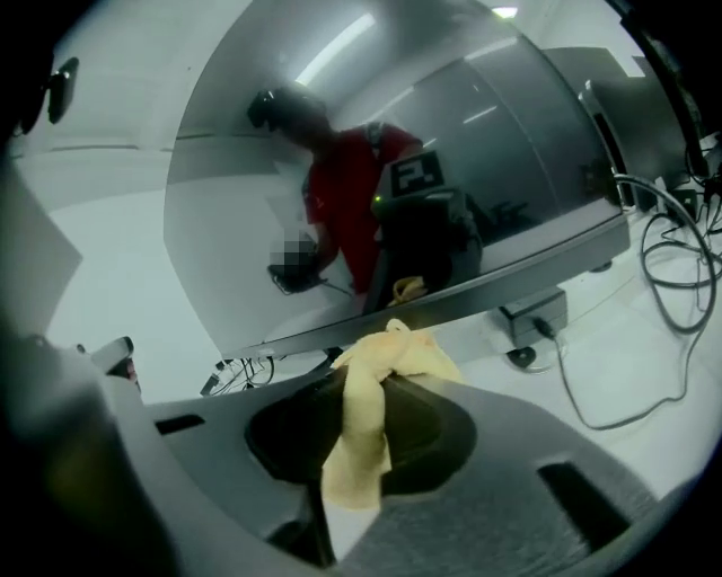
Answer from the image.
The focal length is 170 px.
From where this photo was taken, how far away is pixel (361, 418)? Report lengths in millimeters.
83mm
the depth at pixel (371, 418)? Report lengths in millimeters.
83mm
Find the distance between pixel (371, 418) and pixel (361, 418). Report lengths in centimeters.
0.6cm
